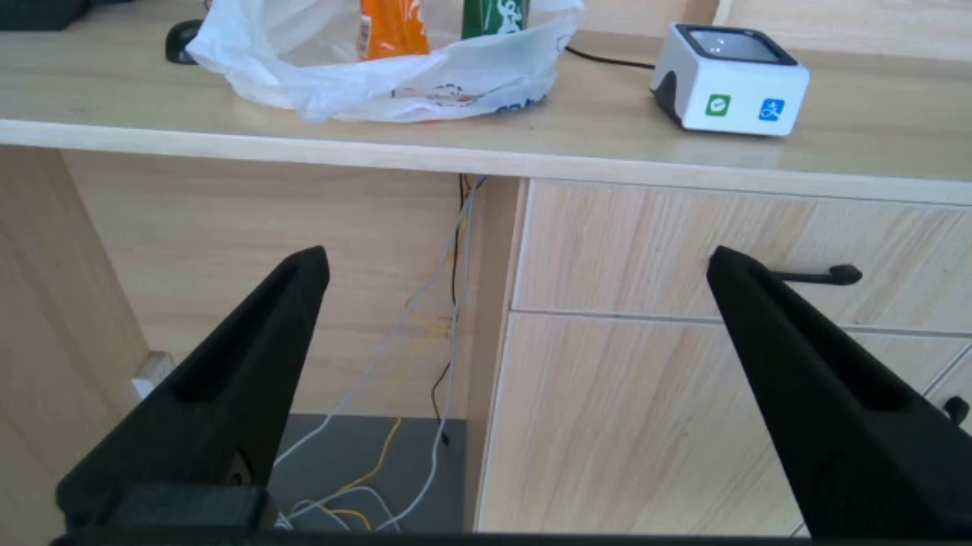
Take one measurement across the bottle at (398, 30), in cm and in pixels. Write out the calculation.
Physical size: about 5.9 cm
Endpoints: (360, 30), (424, 30)
Apparent size = 424 - 360 = 64 px
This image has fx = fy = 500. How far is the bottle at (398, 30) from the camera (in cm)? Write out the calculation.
Depth = focal length * physical size / apparent size = 500 * 5.9 / 64 = 46.1 cm
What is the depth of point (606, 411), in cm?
55.1
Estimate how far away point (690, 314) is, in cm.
48.0
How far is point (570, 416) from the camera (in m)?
0.550
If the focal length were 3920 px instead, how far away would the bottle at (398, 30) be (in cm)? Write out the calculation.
Depth = focal length * physical size / apparent size = 3920 * 5.9 / 64 = 361.4 cm
